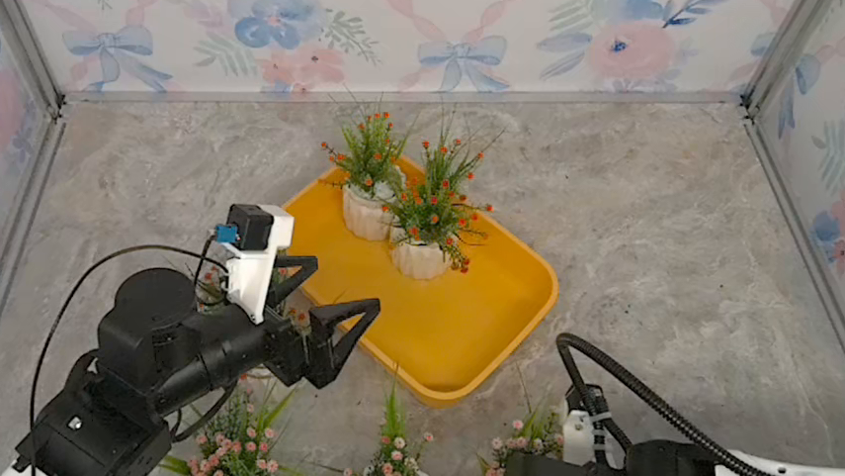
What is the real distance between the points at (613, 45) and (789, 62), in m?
0.278
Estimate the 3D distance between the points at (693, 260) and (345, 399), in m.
0.528
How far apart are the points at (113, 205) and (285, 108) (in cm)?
31.4
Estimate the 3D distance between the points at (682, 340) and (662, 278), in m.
0.094
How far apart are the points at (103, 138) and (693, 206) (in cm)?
91.6
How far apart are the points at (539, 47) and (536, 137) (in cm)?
14.6
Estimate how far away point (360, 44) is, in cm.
118.3
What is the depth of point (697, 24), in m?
1.155
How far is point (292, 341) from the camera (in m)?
0.598
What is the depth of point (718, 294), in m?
1.002
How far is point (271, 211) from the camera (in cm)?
60.2
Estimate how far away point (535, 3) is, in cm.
112.8
